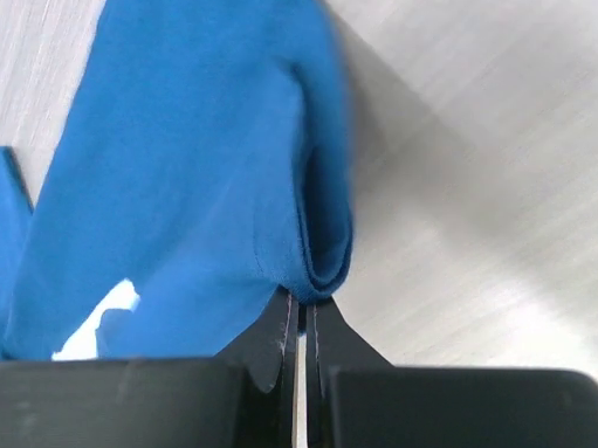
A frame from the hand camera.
point [214, 131] distance from lens (cm) = 28.6
point [108, 307] distance to camera (cm) = 39.9
point [575, 239] camera range (cm) = 18.7
real distance point [575, 239] to point [152, 95] (cm) = 26.0
point [455, 112] z distance from camera (cm) = 20.4
lens-to-point [510, 77] distance (cm) = 18.9
farther from camera (point [357, 405] vs point [152, 95]) = point [152, 95]
